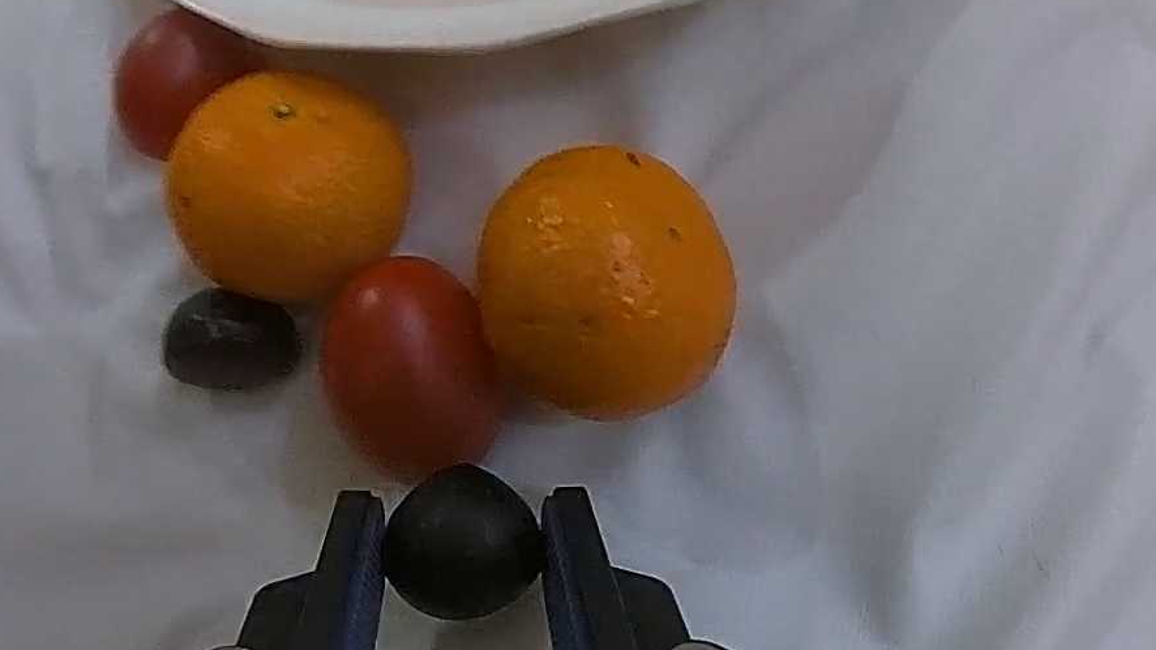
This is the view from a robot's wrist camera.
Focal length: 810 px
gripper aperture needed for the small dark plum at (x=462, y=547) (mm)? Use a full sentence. The small dark plum at (x=462, y=547) measures 24 mm across.
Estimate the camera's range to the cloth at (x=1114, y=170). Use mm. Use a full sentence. Relative to the camera, the cloth at (x=1114, y=170) sits at a depth of 108 mm.
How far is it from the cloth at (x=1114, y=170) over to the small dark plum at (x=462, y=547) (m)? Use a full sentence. The estimated distance from the small dark plum at (x=462, y=547) to the cloth at (x=1114, y=170) is 0.133 m.
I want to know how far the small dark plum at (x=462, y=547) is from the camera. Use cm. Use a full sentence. In camera coordinates, the small dark plum at (x=462, y=547) has a depth of 11.7 cm.
